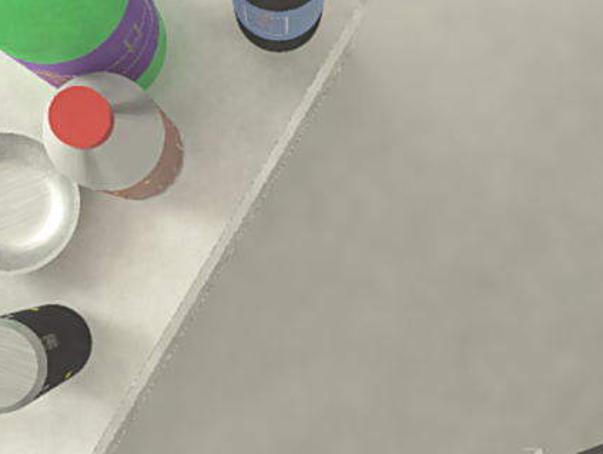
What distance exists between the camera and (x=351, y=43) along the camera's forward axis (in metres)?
0.882

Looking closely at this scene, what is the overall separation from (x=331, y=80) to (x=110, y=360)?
39.8 centimetres

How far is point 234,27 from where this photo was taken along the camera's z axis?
26.26 inches

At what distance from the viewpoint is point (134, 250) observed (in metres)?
0.663

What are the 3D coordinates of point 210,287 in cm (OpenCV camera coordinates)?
(-8.9, 5.9, 94.0)

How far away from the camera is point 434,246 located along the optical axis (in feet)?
3.129

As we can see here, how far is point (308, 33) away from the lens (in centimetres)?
64.2

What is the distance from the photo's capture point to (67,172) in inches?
20.63

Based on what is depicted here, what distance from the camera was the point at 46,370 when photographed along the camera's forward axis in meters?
0.531

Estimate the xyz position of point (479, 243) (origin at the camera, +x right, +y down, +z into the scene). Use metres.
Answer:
(0.178, 0.016, 0.955)

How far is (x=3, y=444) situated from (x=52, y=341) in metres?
0.148

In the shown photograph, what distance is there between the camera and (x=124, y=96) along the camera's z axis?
1.681ft

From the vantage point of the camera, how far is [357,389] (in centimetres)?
95.0

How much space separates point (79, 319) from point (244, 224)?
1.026 feet

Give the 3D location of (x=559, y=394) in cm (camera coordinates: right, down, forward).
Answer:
(26.0, 16.9, 95.3)

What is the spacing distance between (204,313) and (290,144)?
0.609 ft
